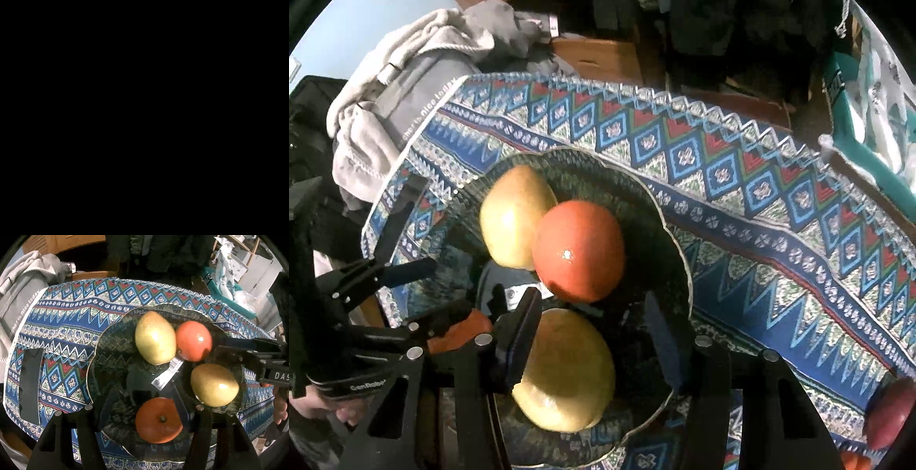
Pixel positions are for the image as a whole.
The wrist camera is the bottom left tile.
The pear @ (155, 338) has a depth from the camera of 14 cm.
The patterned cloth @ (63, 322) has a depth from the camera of 18 cm.
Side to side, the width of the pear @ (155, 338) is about 6 cm.
